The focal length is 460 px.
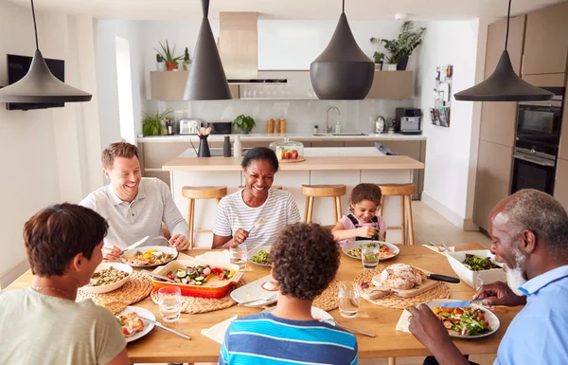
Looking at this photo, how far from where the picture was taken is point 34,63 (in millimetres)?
2025

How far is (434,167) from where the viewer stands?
261 inches

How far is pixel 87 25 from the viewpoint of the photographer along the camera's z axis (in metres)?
4.94

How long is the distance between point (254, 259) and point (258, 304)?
1.57 feet

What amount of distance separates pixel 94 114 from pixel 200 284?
150 inches

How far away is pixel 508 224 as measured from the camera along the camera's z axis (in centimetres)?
144

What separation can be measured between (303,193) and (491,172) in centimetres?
230

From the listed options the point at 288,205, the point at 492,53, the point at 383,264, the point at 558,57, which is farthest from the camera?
the point at 492,53

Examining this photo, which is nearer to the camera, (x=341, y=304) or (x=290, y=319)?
(x=290, y=319)

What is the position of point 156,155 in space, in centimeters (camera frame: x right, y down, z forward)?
(-190, -40, 684)

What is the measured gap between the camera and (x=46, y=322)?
1.22m

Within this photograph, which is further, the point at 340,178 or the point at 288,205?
the point at 340,178

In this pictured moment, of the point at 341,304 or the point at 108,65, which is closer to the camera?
the point at 341,304

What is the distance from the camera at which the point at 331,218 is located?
4539 millimetres

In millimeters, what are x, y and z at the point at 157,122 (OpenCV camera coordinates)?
(-1965, -927, 7137)

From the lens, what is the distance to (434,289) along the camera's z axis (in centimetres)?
196

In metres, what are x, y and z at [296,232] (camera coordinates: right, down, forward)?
(0.04, 0.15, 1.34)

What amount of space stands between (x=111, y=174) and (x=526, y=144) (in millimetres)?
3873

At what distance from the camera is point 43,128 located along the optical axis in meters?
4.57

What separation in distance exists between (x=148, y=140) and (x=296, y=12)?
3115 millimetres

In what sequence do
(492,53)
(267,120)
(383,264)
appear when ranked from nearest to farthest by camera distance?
(383,264) → (492,53) → (267,120)

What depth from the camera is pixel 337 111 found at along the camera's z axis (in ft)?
25.0

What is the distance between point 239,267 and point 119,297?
51cm
